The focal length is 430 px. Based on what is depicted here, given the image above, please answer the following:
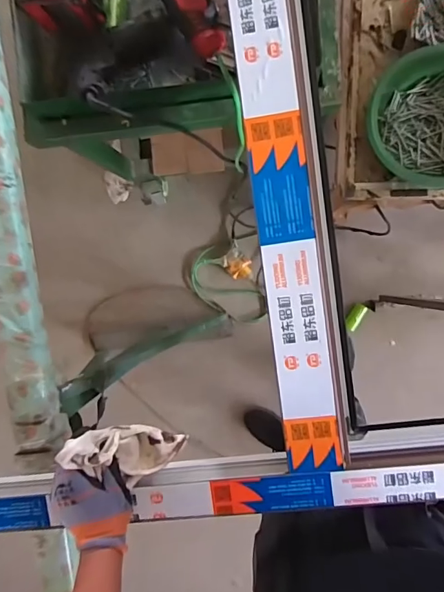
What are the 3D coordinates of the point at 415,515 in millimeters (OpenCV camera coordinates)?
(258, 292, 572)

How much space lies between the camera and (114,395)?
1.408 m

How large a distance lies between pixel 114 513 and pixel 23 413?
0.219 m

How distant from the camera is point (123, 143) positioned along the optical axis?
125.9 centimetres

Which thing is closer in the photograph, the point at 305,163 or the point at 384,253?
the point at 305,163

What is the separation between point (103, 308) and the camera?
154.5cm

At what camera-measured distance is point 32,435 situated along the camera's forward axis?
25.93 inches

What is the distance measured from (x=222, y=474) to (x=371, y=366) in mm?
918

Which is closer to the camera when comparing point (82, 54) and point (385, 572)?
point (385, 572)

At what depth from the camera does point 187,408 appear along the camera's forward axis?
5.004 feet

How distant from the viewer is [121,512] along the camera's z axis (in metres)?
0.544

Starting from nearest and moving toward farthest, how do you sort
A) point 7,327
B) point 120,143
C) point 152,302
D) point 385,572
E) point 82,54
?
1. point 385,572
2. point 7,327
3. point 82,54
4. point 120,143
5. point 152,302

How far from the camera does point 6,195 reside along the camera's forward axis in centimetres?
62.3

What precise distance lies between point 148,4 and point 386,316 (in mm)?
1064

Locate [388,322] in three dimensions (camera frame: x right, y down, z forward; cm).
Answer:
(53.8, 8.7, 138.9)

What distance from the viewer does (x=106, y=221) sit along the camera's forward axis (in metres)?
1.484

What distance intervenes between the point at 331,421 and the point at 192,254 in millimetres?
998

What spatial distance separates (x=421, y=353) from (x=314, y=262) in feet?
3.399

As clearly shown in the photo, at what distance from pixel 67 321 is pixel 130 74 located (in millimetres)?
944

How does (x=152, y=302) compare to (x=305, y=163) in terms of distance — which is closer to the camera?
(x=305, y=163)

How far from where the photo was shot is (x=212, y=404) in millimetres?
1556

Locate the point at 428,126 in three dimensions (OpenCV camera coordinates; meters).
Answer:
(0.364, -0.299, 0.758)

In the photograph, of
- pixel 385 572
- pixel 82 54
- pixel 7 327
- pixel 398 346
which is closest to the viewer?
pixel 385 572
